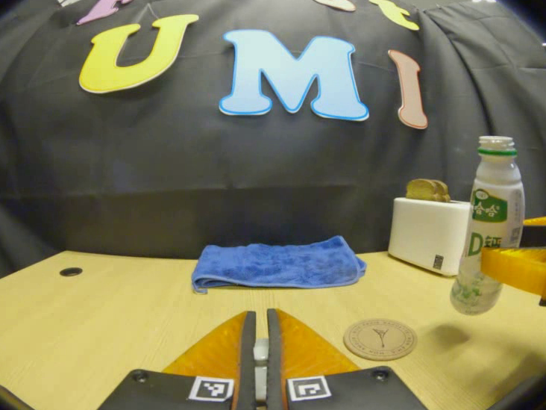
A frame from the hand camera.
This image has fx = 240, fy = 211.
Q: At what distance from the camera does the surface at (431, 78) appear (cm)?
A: 57 centimetres
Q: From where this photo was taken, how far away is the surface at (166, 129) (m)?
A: 0.50 metres
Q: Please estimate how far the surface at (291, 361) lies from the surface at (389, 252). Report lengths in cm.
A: 54 centimetres
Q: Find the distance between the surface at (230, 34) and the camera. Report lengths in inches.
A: 20 inches
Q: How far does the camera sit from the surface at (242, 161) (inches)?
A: 21 inches
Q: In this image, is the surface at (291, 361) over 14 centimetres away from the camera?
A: nope
